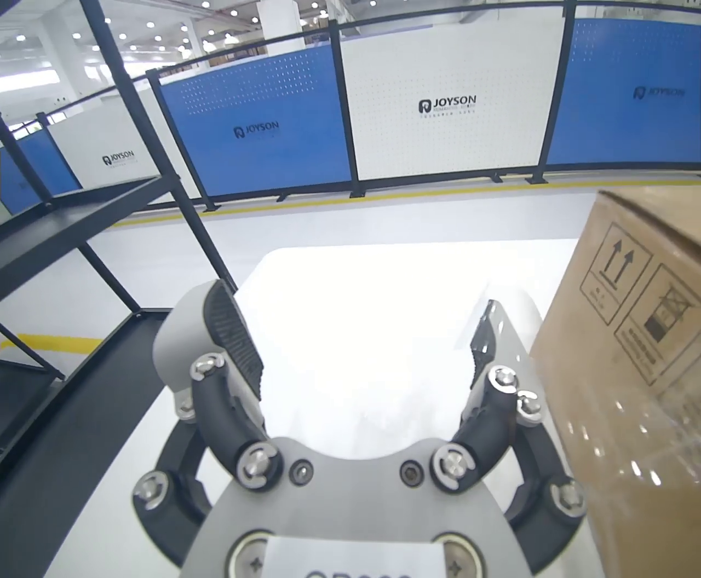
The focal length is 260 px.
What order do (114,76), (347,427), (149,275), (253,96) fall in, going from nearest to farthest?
(347,427) < (114,76) < (149,275) < (253,96)

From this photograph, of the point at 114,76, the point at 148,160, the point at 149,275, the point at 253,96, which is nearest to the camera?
the point at 114,76

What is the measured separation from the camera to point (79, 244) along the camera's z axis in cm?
31.6

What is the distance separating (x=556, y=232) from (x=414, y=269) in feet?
5.026

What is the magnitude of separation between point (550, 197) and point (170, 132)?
300.6 centimetres

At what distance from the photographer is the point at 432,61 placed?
165.1cm

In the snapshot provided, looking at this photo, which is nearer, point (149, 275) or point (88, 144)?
point (149, 275)

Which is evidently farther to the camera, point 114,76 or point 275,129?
point 275,129

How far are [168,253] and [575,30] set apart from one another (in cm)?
305.0

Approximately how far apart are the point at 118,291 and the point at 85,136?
8.578 feet

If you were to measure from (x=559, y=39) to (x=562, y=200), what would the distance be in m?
1.016

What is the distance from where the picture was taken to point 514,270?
0.344m

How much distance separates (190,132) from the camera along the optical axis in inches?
82.40

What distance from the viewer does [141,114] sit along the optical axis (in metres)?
0.394

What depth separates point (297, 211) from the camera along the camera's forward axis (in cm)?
219.4

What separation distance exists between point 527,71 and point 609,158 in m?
0.952

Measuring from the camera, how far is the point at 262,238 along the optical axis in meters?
1.867

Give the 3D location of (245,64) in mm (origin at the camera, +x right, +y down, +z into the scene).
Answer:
(-796, -1591, 1764)

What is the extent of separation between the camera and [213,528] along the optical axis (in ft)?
0.171

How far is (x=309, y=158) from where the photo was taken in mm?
2154

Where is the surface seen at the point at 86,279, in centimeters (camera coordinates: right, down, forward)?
(-183.7, -6.1, 166.9)

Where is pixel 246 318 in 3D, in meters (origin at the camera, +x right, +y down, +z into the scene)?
(-0.148, 0.039, 0.348)
